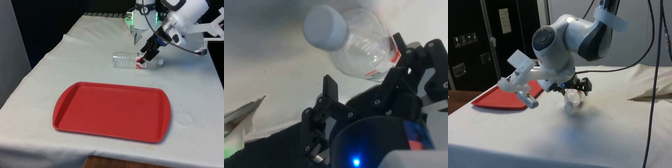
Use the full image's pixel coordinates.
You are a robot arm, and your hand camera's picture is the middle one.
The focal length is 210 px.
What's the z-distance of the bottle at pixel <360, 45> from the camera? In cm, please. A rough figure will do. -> About 19 centimetres.
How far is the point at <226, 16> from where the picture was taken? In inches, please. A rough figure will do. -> About 6 inches.
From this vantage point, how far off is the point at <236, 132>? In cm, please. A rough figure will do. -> About 47 centimetres.
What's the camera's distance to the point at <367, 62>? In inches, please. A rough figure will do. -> About 8 inches.
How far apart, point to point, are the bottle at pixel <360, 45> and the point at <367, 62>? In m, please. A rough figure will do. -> About 0.02 metres.
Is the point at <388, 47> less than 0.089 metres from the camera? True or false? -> False.
